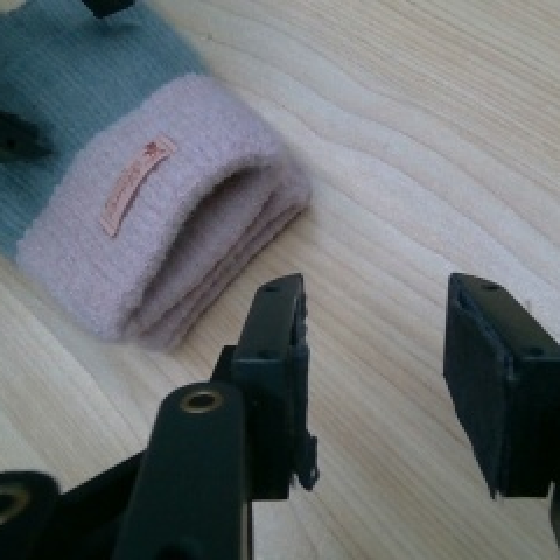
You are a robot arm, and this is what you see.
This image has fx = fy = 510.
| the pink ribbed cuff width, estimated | 80 millimetres |
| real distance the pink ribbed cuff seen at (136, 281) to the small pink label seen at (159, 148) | 39 millimetres |
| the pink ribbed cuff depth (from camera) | 139 millimetres |
